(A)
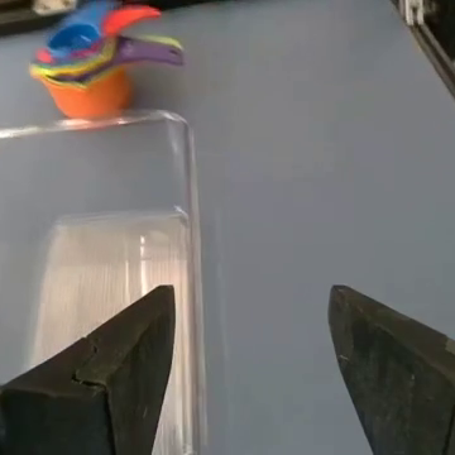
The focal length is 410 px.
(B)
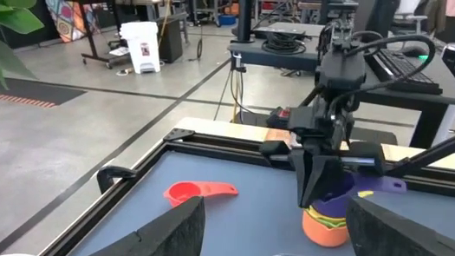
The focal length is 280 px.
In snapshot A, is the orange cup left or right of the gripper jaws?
Left.
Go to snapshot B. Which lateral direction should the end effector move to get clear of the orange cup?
Left.
